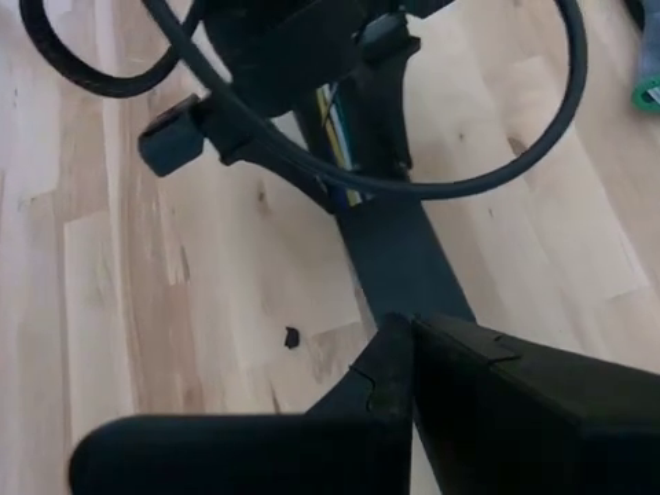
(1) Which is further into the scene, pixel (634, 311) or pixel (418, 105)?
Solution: pixel (418, 105)
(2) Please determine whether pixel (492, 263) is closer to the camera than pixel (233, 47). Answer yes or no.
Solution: no
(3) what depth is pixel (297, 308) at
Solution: about 12.2 in
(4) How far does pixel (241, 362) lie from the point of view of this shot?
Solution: about 12.2 in
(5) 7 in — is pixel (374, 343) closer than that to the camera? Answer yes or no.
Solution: yes
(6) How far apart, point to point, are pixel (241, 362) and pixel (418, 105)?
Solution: about 8.8 in
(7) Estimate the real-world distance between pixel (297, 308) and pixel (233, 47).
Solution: about 7.1 in
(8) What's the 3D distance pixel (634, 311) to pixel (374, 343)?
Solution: about 9.4 in
